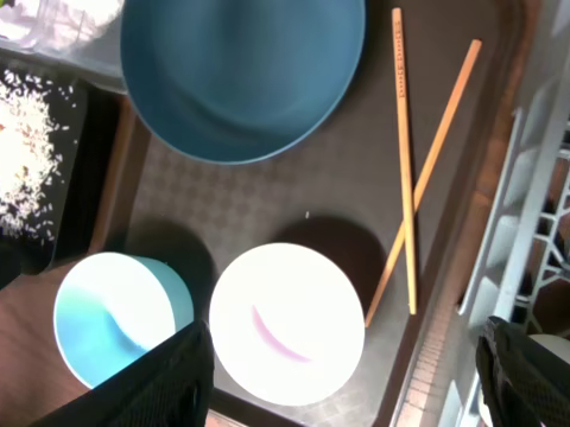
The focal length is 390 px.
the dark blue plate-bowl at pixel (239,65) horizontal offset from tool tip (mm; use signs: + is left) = +90
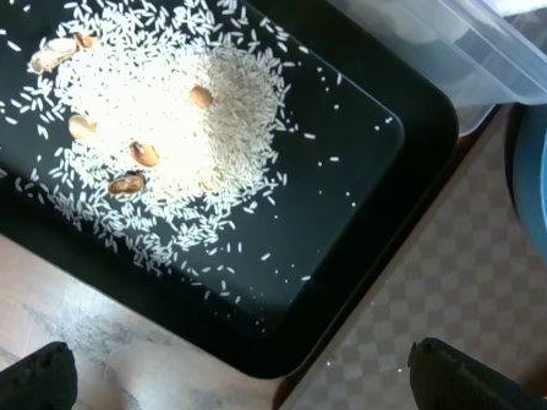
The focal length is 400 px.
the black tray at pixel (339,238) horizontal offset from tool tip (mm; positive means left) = -64
